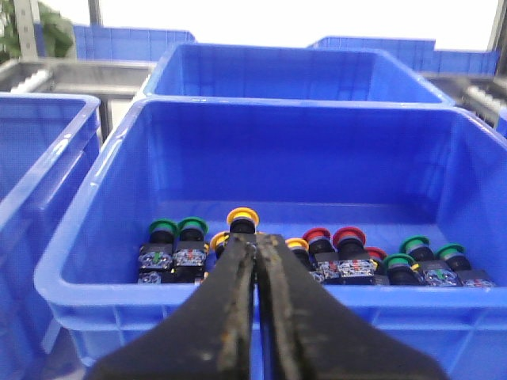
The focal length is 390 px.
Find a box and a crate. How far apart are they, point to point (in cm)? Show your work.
Box: pixel (398, 173), depth ≈ 56.3 cm
Crate: pixel (191, 69), depth ≈ 77.2 cm
Offset across the image ≈ 39.1 cm
Depth offset = 77.2 - 56.3 = 20.9 cm
Total distance = √(offset across the image² + depth offset²) = √(39.1² + 20.9²) = 44.3 cm
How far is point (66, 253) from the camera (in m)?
0.26
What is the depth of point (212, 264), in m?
0.47
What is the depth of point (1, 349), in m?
0.29
